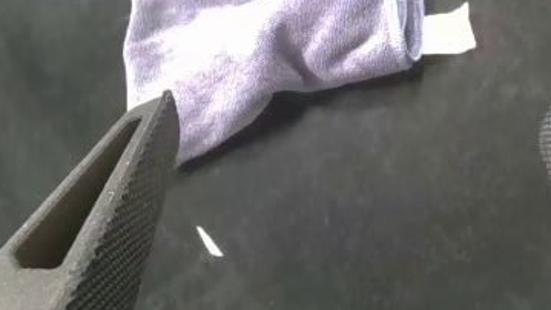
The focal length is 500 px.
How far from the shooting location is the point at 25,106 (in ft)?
1.11

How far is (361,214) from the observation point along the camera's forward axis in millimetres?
243

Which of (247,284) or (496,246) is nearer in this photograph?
(496,246)

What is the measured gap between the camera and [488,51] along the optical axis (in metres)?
0.25

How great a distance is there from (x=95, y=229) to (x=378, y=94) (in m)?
0.20

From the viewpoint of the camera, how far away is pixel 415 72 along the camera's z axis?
26.0 cm

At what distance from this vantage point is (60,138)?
0.32 metres

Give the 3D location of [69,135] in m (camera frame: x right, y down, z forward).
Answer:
(-0.125, -0.012, 0.318)

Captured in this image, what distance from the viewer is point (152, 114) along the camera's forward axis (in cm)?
11.5

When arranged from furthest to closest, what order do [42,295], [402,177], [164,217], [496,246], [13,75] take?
[13,75] > [164,217] > [402,177] > [496,246] > [42,295]

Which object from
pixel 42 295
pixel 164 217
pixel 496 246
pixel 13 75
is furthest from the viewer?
pixel 13 75

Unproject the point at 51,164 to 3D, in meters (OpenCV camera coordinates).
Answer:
(-0.135, 0.006, 0.315)

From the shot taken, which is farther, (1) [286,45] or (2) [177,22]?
(2) [177,22]

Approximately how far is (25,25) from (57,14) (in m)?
0.03

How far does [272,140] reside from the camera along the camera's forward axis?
27.4cm

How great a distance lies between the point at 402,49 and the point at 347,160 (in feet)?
0.20

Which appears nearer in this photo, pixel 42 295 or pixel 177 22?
pixel 42 295

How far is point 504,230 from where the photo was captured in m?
0.22

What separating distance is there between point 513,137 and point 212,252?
0.16 m

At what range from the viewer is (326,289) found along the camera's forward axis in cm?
23.6

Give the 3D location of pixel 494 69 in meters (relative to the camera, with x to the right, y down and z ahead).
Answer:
(0.113, -0.044, 0.245)

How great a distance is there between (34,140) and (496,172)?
27.4 centimetres
